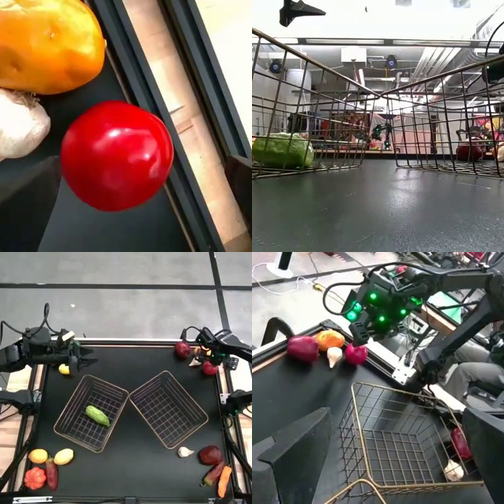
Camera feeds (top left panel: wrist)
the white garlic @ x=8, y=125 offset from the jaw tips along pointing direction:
3 cm.
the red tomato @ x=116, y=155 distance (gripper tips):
2 cm.
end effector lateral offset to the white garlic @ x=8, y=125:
Left 8 cm.
